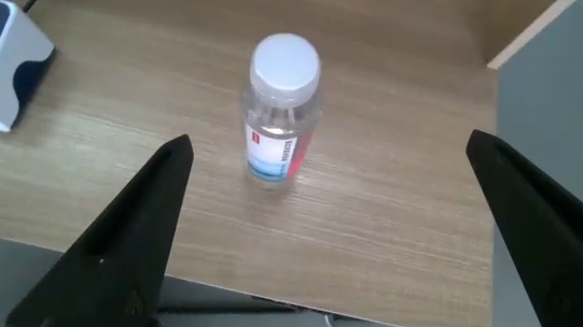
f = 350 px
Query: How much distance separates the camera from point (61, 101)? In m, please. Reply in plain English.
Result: Point (61, 101) sits 0.384 meters from the camera.
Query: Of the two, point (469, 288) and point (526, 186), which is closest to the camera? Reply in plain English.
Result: Of point (469, 288) and point (526, 186), nearest the camera position is point (526, 186).
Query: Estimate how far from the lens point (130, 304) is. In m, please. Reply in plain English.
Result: Point (130, 304) is at a depth of 0.079 meters.
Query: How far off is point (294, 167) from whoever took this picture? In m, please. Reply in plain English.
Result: The distance between the camera and point (294, 167) comes out to 0.343 meters.
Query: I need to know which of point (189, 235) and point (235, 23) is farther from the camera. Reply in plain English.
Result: Between point (189, 235) and point (235, 23), the greater distance from the camera belongs to point (235, 23).
